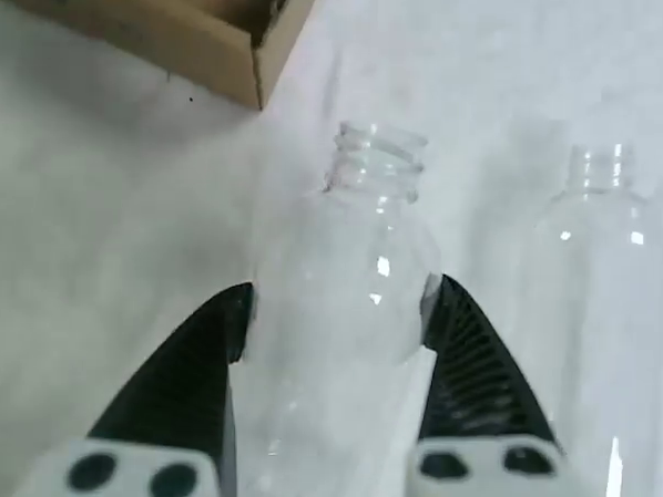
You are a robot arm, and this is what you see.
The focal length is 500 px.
Is it the case that the spot at pixel (134,136) lies farther from the camera than the spot at pixel (461,379)?
Yes.
What depth does the camera see the spot at pixel (3,492) at (mm)? Leave out the unit.
158
Tell me how far into the scene the spot at pixel (7,463) sits, measured from the camera. I need it in mm. Leave out the unit.
159
How far from the camera would you say the spot at pixel (156,343) is (mm)? Leave out the unit.
167
How far into the scene is the spot at pixel (481,158), counting from the camera (mm)? Leave out the unit.
185
Give the depth of the spot at pixel (254,173) relative to the camera. I need it in mm. Leave out the unit.
176
